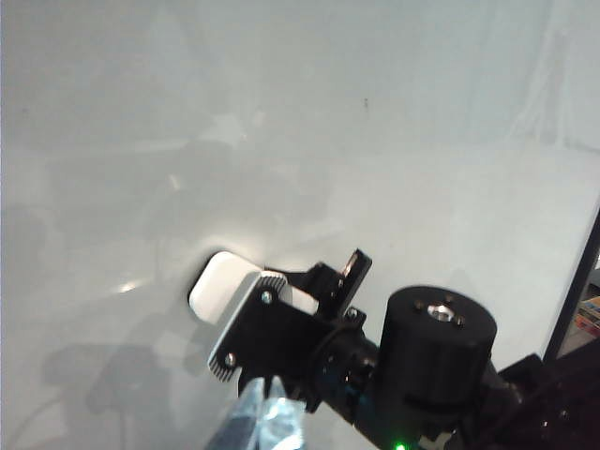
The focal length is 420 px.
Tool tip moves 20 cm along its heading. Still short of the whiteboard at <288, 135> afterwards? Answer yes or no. yes
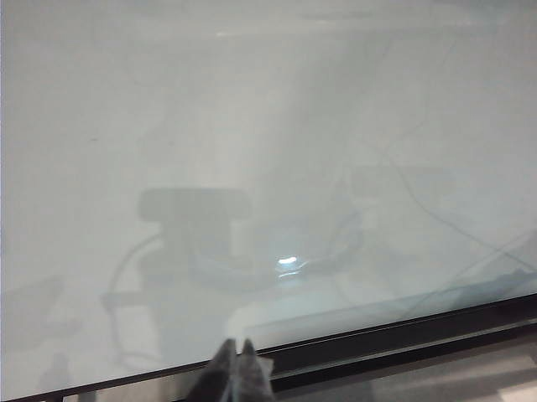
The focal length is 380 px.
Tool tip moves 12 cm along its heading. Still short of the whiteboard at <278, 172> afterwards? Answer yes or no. yes
